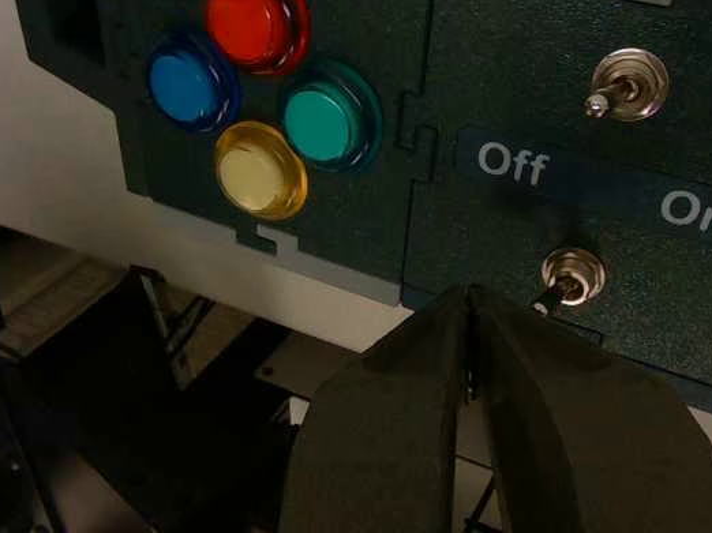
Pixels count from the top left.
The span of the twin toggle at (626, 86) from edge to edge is 18 mm.
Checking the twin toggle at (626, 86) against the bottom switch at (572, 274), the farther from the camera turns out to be the bottom switch.
